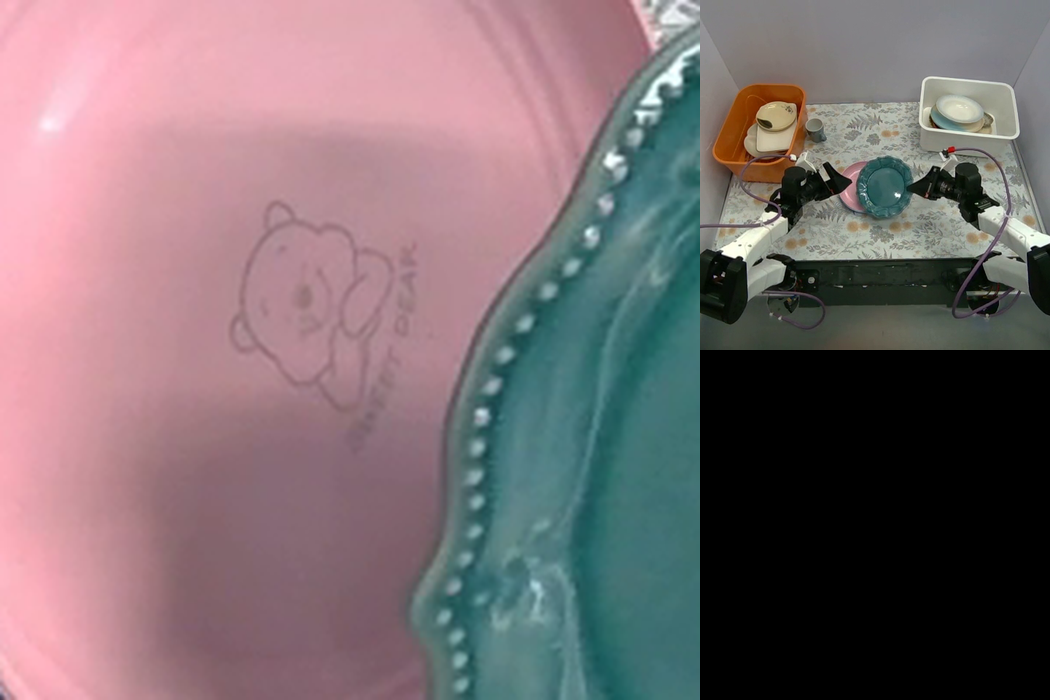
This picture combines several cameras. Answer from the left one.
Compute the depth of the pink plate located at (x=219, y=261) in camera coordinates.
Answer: 25.1cm
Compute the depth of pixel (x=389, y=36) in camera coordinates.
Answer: 27.8cm
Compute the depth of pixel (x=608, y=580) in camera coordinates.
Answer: 21.7cm
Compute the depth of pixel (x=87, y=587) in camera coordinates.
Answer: 22.8cm
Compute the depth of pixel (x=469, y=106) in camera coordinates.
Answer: 29.3cm
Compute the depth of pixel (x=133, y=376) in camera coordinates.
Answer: 23.8cm
